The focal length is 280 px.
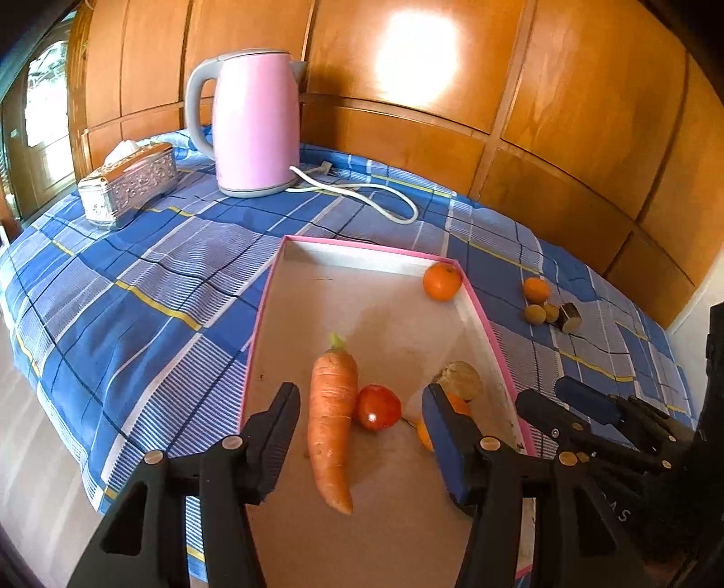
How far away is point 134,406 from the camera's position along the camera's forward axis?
5.57 inches

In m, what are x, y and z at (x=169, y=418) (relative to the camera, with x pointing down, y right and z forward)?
(0.071, -0.131, 0.149)

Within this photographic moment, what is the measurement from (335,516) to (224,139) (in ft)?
1.517

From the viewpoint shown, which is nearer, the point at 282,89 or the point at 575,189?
the point at 282,89

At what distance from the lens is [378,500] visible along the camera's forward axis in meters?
0.142

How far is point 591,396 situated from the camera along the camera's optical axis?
0.431 feet

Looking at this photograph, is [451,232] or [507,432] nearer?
[507,432]

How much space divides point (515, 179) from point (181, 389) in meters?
0.590

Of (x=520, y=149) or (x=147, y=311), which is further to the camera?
(x=520, y=149)

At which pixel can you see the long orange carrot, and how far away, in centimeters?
(333, 416), 15.2 centimeters

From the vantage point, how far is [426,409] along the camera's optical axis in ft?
0.355

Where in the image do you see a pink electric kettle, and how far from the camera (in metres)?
(254, 122), 0.306 metres

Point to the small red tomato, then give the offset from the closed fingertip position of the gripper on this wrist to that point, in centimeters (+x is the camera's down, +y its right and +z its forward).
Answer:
[378, 406], offset (2.1, 1.2, 3.4)

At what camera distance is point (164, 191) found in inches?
14.66

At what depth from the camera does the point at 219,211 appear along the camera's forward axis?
13.60 inches

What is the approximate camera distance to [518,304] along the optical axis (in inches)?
12.53

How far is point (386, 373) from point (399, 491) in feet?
0.297

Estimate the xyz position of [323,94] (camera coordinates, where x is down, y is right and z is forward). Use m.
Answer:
(-0.436, -0.072, 0.420)

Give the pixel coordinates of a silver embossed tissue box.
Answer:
(129, 183)

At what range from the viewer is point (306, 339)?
217mm

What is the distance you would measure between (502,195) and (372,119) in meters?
0.291
